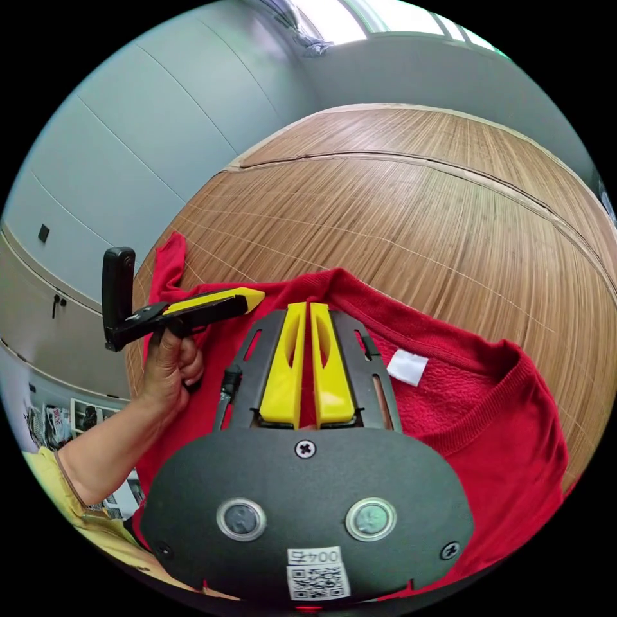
<question>I'd like the distance from the camera to the spot at (375, 272).</question>
<answer>164 mm.</answer>
<question>For this image, determine the depth of the white label at pixel (407, 367).</question>
<answer>118 mm.</answer>
<question>How far is the spot at (438, 388) from me, looking through this camera?</question>
<answer>105 mm.</answer>
<question>Depth-wise, the spot at (376, 322) or the spot at (234, 249): which comes first?</question>
<answer>The spot at (376, 322).</answer>
<question>How far is the spot at (334, 214) from me, looking through this camera?</question>
<answer>215 mm.</answer>
<question>Quick one: depth of the spot at (308, 198)?</question>
<answer>251 mm.</answer>
<question>Camera-to-spot at (271, 297) range?</question>
<answer>187 mm.</answer>
<question>Not the pixel distance, the real one: how far is the white label at pixel (407, 367) from the spot at (271, 297)?</question>
<answer>143 mm.</answer>
